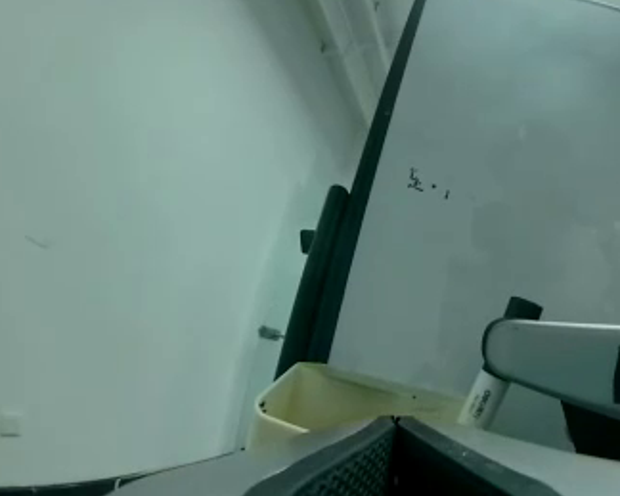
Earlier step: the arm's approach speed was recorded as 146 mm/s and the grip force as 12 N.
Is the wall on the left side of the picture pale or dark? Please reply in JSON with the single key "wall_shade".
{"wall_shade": "pale"}
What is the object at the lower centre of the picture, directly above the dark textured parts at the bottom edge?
It is a pale yellow, open-topped container.
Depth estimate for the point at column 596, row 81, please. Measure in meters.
0.24 m
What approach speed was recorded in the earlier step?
The recorded approach speed was 146 mm/s.
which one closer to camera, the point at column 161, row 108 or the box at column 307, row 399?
the box at column 307, row 399
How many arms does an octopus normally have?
An octopus normally has eight arms.
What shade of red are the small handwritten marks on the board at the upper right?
The small handwritten marks on the board are not red; they are black.
